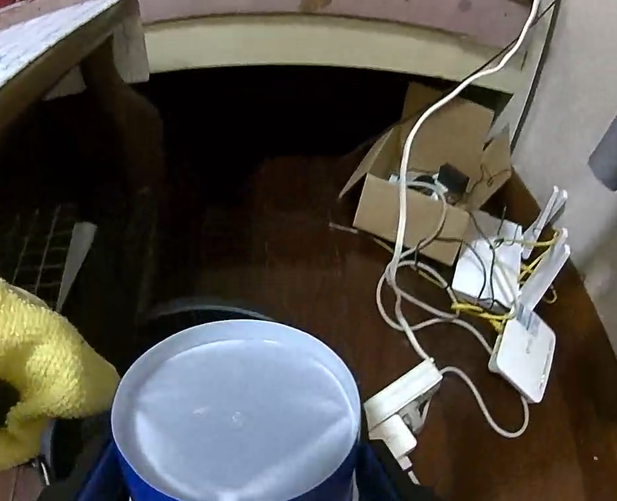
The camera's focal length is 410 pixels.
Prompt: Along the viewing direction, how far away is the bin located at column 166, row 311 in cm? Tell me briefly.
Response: I'd say 31.9 cm.

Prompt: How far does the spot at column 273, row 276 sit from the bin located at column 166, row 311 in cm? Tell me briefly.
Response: Roughly 36.4 cm in a straight line.

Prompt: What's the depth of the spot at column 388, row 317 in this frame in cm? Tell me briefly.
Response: I'd say 63.4 cm.

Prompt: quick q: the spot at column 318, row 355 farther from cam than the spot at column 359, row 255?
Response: Nope.

